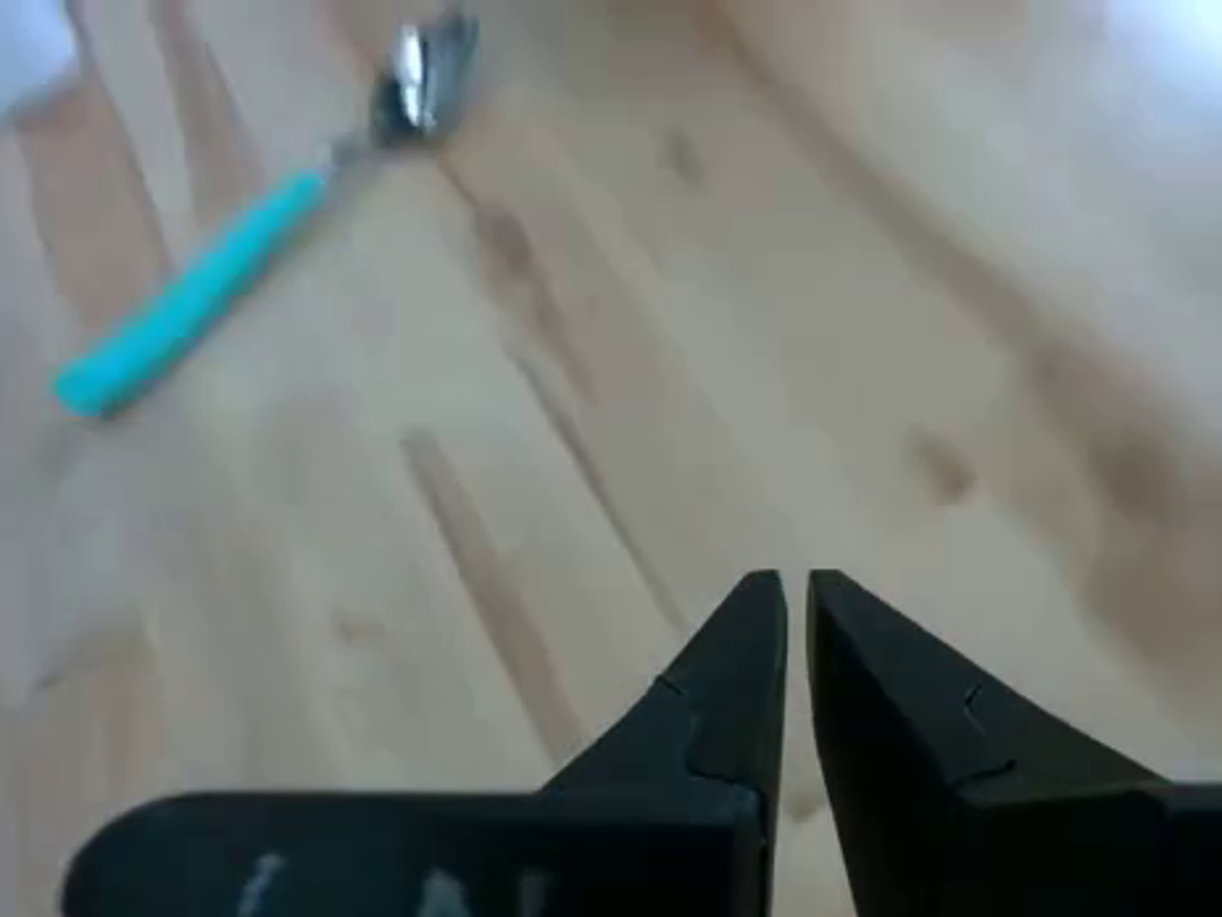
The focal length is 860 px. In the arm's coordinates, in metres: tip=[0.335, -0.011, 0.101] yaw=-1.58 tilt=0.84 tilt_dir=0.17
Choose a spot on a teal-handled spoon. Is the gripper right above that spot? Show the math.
Teal-handled spoon: at (114, 370)
Spot straight below the gripper: (862, 744)
Error right in the image ≈ -0.227 m
Error up in the image ≈ 0.117 m
Image right, in the arm's axes = (cos(yaw), sin(yaw)) = (cos(-1.58), sin(-1.58)) = (-0.009, -1.000)
Image up, in the arm's axes = (-sin(yaw), cos(yaw)) = (1.000, -0.009)
Move = error right · image right + error up · image up = -0.227 · (-0.009, -1.000) + 0.117 · (1.000, -0.009) = (0.119, 0.226) m
Goal = tip + move = (0.335, -0.011) + (0.119, 0.226) = (0.454, 0.215) m
Length of the move = √(0.119² + 0.226²) = 0.255 m
Lined up (within 0.02 m)? 0.255 ≥ 0.02, so no
